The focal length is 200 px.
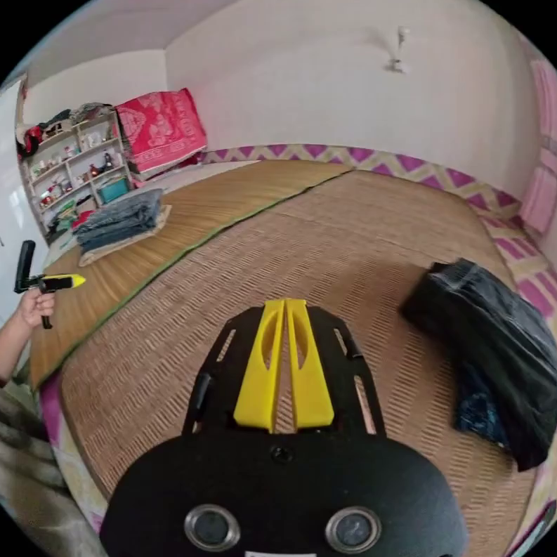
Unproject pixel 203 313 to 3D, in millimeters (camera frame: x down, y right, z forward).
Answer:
(75, -167, 417)

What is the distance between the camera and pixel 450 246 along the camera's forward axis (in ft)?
1.953

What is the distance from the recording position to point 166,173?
92.57 inches

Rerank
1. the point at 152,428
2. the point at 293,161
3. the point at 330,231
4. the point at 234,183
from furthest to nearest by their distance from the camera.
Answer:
the point at 293,161
the point at 234,183
the point at 330,231
the point at 152,428

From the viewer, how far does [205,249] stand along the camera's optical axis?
0.633 m

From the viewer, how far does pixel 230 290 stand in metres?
0.472

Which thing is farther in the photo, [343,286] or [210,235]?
[210,235]

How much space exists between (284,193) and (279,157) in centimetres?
143.6

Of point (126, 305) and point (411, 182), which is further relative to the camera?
point (411, 182)

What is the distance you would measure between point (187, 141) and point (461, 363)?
343.9 centimetres

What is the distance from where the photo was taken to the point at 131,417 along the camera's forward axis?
0.233 m

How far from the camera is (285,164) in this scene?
1.753 metres

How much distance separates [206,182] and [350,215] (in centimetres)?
124.5

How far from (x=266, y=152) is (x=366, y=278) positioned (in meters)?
2.295

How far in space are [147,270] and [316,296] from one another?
52.7 centimetres

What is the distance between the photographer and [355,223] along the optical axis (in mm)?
725

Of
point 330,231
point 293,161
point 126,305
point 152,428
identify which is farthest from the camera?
point 293,161

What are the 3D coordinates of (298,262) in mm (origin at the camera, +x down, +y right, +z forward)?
(-45, 53, 544)

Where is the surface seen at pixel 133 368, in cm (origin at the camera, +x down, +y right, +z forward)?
(16.9, -29.2, 31.0)

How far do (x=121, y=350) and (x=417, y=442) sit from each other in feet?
1.920

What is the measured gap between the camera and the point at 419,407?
0.222m

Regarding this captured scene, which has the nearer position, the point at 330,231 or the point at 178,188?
the point at 330,231

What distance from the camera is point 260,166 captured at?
5.754 ft
